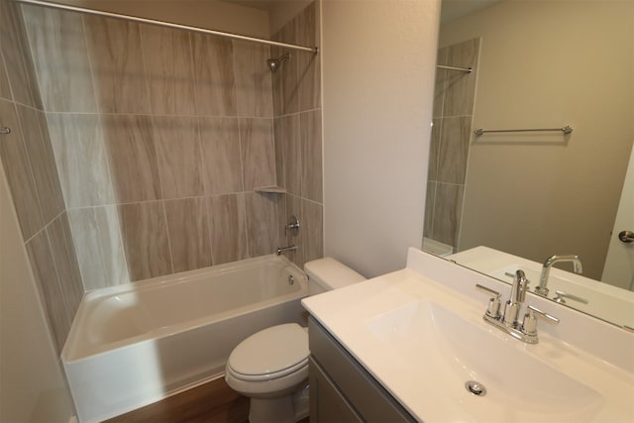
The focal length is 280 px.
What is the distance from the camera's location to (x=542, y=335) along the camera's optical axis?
0.77 metres

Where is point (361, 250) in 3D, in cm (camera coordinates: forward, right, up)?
(150, 23, -20)

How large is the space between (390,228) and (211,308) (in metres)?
1.62

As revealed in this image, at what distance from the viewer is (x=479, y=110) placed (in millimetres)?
942

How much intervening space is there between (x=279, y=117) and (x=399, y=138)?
127 cm

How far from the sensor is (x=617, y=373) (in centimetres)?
64

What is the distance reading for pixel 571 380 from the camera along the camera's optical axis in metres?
0.62

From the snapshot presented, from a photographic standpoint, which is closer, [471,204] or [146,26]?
[471,204]

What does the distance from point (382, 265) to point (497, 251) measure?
54 centimetres

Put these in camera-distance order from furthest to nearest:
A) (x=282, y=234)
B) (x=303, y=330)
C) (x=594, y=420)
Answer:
1. (x=282, y=234)
2. (x=303, y=330)
3. (x=594, y=420)

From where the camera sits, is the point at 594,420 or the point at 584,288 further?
the point at 584,288

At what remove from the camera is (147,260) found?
2070 millimetres

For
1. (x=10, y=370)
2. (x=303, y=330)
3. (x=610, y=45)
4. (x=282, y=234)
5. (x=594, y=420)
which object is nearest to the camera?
(x=594, y=420)

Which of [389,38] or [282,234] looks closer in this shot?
[389,38]

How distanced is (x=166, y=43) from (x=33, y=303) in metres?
1.65

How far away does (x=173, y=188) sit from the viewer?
2.06m

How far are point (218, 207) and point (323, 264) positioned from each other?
3.63ft

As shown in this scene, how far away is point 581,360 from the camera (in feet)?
2.23

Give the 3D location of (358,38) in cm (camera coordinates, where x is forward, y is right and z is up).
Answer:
(131, 19, 80)

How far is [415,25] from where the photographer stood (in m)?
1.05

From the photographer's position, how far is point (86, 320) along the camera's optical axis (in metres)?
1.71

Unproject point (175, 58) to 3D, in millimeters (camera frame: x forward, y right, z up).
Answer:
(1910, -949, 1026)

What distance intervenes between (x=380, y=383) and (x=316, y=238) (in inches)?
50.4
